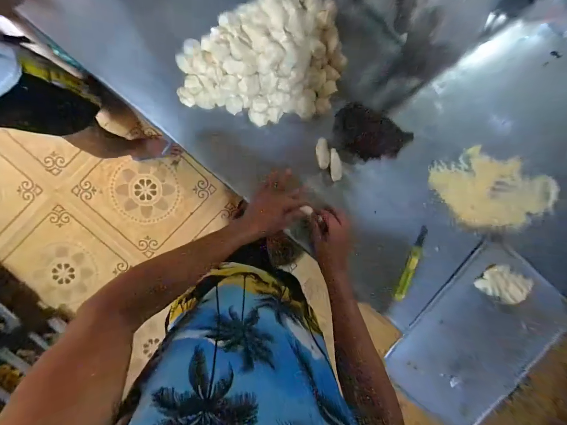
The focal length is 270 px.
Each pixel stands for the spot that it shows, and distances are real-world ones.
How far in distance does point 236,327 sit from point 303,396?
12.2 cm

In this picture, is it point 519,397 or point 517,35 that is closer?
point 519,397

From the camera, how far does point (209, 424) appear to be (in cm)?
22.0

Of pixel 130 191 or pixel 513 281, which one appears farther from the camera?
pixel 130 191

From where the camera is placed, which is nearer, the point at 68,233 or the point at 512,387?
the point at 512,387

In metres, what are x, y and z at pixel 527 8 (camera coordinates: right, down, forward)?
(0.611, -0.511, 0.676)

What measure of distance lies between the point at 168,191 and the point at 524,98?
4.548 feet

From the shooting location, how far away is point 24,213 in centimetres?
129.7

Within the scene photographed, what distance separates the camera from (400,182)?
631 millimetres

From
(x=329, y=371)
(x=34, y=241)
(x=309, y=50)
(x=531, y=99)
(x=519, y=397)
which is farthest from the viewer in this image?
(x=34, y=241)

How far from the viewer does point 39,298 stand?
4.273 feet

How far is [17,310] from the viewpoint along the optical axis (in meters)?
1.243

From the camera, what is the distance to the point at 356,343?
49.9 centimetres

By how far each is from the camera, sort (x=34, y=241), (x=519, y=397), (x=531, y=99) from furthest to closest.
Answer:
(x=34, y=241) → (x=531, y=99) → (x=519, y=397)

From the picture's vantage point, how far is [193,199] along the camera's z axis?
1359 millimetres

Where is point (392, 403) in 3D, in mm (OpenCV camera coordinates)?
(179, 315, 444)

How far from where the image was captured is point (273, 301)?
501mm

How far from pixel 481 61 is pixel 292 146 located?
654 millimetres

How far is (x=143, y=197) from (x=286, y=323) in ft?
3.850

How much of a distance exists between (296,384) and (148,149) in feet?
4.294

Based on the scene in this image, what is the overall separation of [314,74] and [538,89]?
0.571 m

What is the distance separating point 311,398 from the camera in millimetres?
313

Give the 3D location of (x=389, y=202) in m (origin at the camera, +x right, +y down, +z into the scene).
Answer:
(0.249, -0.025, 0.635)
